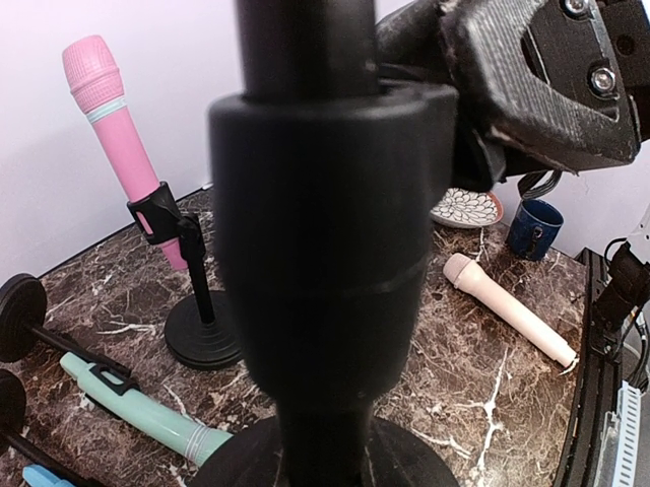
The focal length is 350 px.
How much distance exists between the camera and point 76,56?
0.199 meters

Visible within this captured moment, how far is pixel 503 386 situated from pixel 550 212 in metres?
0.363

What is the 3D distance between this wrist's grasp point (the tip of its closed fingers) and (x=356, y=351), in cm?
6.5

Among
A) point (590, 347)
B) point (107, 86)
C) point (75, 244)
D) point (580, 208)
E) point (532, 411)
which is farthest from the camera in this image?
point (580, 208)

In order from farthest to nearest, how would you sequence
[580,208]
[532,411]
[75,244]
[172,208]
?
[580,208], [75,244], [532,411], [172,208]

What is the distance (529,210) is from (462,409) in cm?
41.2

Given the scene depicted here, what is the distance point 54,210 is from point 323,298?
57.3 centimetres

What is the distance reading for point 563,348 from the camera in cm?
36.9

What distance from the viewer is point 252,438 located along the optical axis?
0.075 metres

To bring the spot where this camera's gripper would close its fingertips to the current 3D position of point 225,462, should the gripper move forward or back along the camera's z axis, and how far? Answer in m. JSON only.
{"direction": "back", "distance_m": 0.026}

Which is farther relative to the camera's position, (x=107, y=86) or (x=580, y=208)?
(x=580, y=208)

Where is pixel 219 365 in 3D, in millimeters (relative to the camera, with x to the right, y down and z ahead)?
(-105, 132, 354)

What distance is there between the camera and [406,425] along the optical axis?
32.0 cm

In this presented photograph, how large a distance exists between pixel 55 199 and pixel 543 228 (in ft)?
2.575

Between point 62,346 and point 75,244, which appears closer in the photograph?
point 62,346

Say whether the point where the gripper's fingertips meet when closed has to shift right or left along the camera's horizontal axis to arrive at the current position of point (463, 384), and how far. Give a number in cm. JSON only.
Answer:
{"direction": "right", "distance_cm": 16.8}

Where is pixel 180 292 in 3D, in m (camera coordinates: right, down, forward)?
(-0.182, 0.064, 0.439)

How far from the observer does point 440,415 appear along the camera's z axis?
1.077 ft

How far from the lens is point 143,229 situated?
0.292 metres

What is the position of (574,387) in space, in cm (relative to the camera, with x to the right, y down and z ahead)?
(34.2, 18.9, 34.7)

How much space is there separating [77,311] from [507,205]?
81.6 centimetres

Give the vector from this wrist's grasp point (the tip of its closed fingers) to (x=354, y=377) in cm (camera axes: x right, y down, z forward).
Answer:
(0.3, -3.6, -4.9)

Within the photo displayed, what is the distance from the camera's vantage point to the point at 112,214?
529 mm

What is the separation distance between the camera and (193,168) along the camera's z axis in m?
0.643

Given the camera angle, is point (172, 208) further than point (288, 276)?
Yes

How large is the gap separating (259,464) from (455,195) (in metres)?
0.706

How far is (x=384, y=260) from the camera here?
0.037 meters
